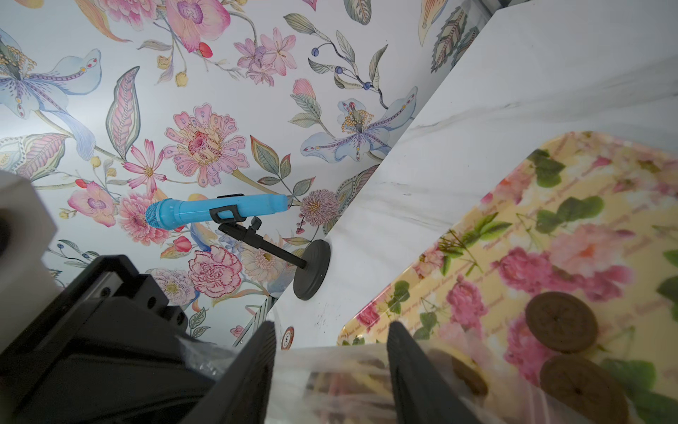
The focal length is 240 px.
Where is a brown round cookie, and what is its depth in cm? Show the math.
Pixel: (559, 317)
Edges: (546, 345), (577, 298)
Apparent span = √((577 - 546)² + (345 - 298)²) = 56 px
True span ≈ 3.0 cm
Depth = focal length · true span / apparent span = 240 · 3.0 / 56 = 12.9 cm
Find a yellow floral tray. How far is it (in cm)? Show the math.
Pixel: (573, 227)
Edges: (510, 370), (571, 132)
Apparent span = √((571 - 510)² + (370 - 132)²) = 246 px
True span ≈ 15.3 cm
Depth = focal length · true span / apparent span = 240 · 15.3 / 246 = 14.9 cm
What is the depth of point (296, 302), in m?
0.471
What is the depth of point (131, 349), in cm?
9.7
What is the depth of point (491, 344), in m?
0.160
